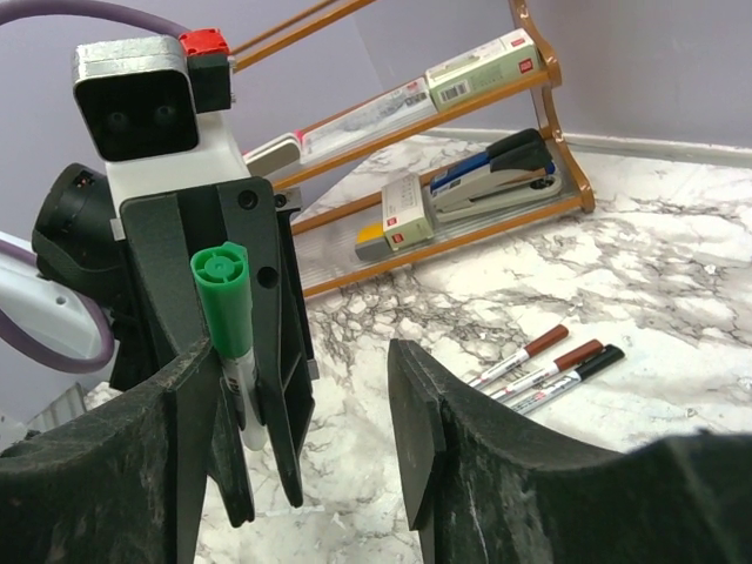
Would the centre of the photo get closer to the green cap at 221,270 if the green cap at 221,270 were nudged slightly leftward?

No

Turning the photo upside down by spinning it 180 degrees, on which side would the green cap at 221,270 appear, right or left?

Right

